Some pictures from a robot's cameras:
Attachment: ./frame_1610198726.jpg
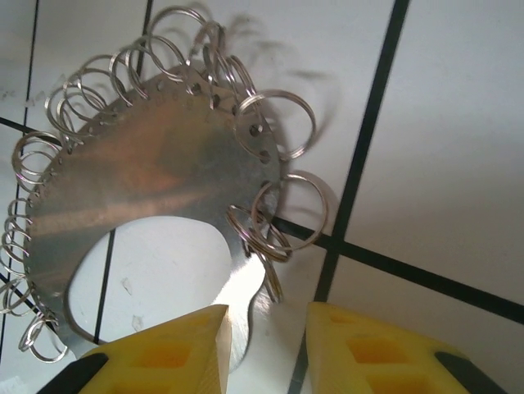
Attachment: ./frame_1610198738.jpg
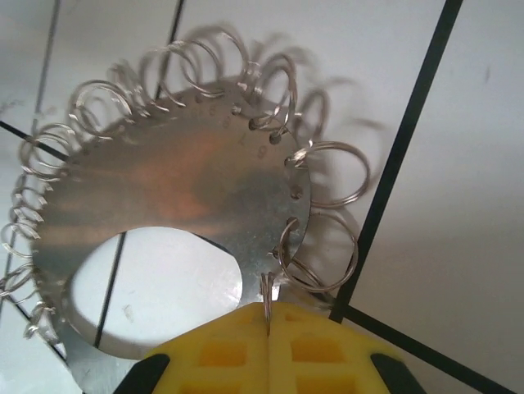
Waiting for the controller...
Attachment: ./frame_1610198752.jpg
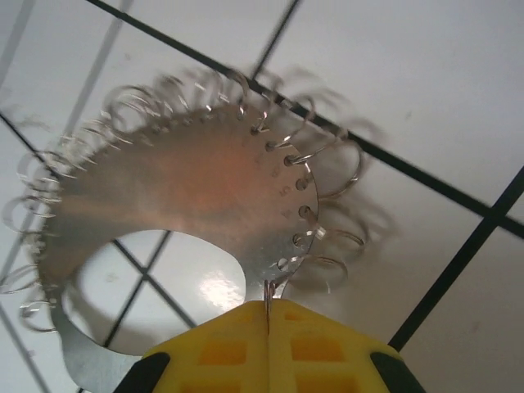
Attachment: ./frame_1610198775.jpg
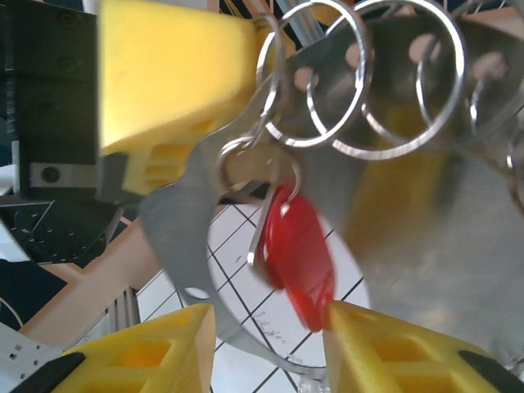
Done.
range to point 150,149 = 71mm
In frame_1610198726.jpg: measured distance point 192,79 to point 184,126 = 17mm
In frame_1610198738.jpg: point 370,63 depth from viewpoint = 91mm
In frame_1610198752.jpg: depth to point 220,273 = 135mm
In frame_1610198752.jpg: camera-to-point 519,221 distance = 91mm
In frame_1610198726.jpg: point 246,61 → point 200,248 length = 66mm
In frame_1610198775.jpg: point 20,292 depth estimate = 676mm
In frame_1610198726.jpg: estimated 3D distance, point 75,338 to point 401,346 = 161mm
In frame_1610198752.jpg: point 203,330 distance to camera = 73mm
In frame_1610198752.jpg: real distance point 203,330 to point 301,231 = 55mm
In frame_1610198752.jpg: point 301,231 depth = 118mm
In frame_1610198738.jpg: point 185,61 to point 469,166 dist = 106mm
